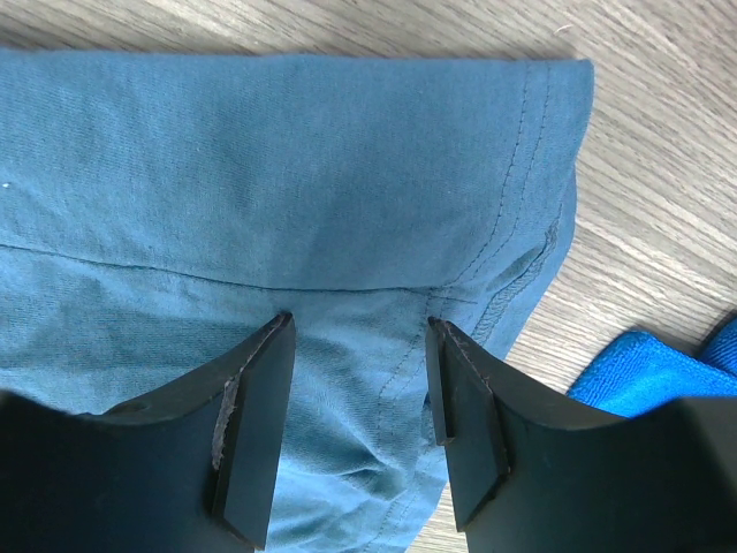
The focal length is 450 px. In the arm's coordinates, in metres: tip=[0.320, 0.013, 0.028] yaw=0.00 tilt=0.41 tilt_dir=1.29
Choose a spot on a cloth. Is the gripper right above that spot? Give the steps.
Cloth: pixel (190, 198)
Going straight down, the gripper lands at: (359, 317)
Error right in the picture ≈ -0.047 m
Error up in the picture ≈ 0.047 m
Picture right, in the arm's axes = (cos(yaw), sin(yaw)) = (cos(0.00), sin(0.00)) = (1.000, 0.000)
Picture up, in the arm's axes = (-sin(yaw), cos(yaw)) = (0.000, 1.000)
Move = error right * picture right + error up * picture up = -0.047 * (1.000, 0.000) + 0.047 * (0.000, 1.000) = (-0.047, 0.047) m
Target = tip + move = (0.320, 0.013) + (-0.047, 0.047) = (0.273, 0.060) m
Length of the move = sqrt((-0.047)^2 + 0.047^2) = 0.066 m
Lined up (within 0.02 m)? 0.066 >= 0.02, so no
